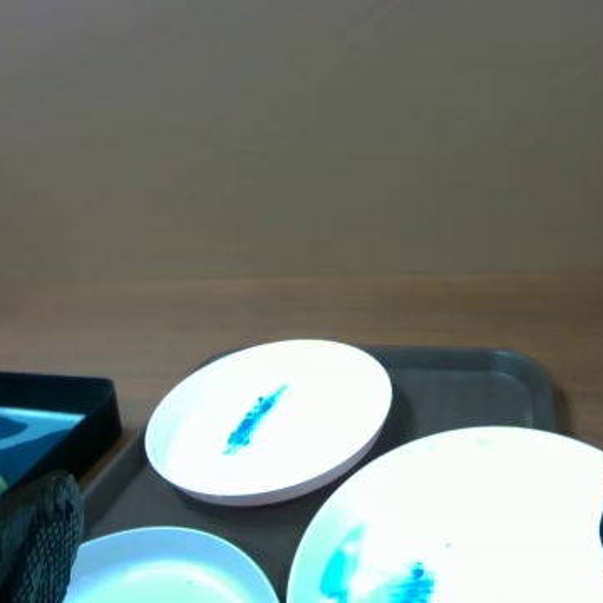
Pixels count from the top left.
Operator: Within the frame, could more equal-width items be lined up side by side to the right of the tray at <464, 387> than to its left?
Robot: no
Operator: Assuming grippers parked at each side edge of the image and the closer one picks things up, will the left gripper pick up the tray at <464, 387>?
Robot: no
